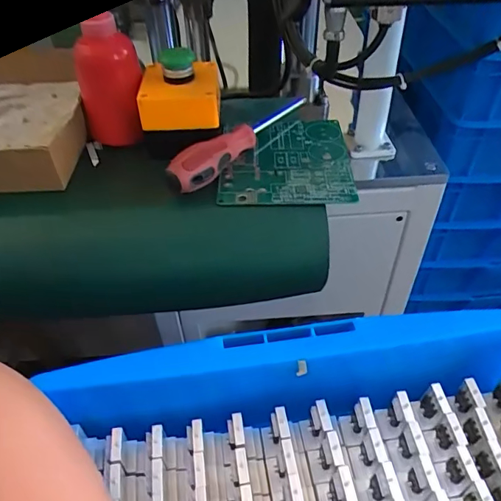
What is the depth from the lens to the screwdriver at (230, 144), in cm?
44.2
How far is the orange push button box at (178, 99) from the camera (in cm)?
43.6
